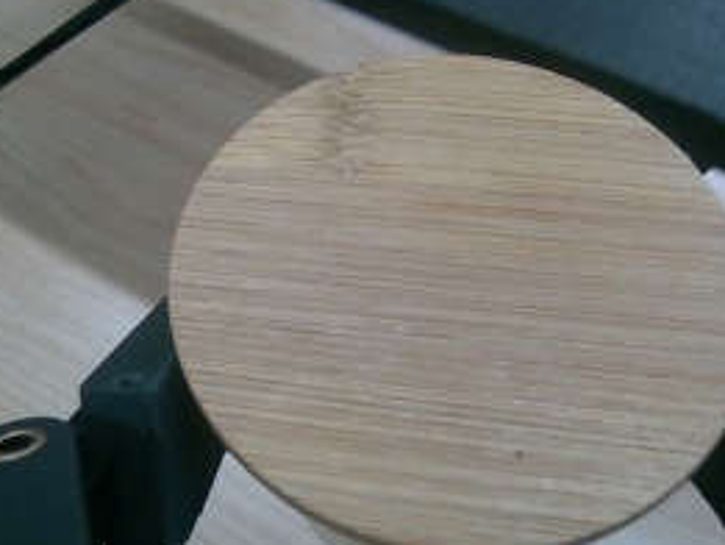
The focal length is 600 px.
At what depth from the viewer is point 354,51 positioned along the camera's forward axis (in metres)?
0.46

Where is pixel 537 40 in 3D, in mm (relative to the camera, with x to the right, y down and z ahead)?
(45, -60, 154)

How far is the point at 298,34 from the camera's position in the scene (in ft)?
1.53

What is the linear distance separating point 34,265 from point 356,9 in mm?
271

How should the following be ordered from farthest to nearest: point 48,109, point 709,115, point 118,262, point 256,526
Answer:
point 48,109 → point 118,262 → point 256,526 → point 709,115

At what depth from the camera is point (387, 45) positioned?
0.46 meters

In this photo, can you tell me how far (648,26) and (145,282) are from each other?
28.8 centimetres

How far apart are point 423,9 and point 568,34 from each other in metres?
0.04

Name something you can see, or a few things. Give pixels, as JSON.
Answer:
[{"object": "jar", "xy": [456, 304]}]

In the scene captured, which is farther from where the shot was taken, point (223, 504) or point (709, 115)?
point (223, 504)

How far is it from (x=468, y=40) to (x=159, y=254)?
10.01 inches

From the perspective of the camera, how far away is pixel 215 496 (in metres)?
0.30

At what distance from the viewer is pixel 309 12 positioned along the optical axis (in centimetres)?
47.9

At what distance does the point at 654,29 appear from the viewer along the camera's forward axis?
0.521 feet

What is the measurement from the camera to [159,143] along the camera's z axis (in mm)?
405

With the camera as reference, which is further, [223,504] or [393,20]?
[223,504]

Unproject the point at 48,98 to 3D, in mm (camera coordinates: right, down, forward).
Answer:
(-214, -119, 420)

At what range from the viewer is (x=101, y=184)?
38.5 cm
